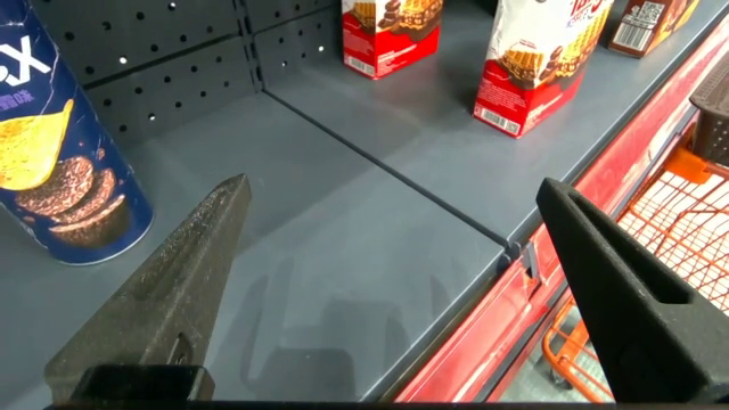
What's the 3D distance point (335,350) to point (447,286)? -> Approximately 7.4 centimeters.
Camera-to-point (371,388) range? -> 18.3 centimeters.
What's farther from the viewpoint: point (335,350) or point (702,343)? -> Point (335,350), it's more distant.
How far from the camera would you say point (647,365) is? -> Around 7.8 centimeters.
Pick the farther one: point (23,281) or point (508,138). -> Point (508,138), it's more distant.
